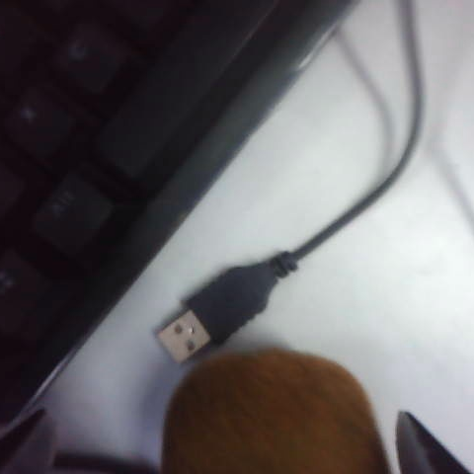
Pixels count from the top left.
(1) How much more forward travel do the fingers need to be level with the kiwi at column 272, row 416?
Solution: approximately 0.6 centimeters
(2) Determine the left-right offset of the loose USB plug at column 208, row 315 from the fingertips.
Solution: left: 0.8 centimeters
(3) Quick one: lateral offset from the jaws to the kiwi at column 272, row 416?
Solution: right: 1.1 centimeters
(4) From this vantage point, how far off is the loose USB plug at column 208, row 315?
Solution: approximately 13.2 centimeters
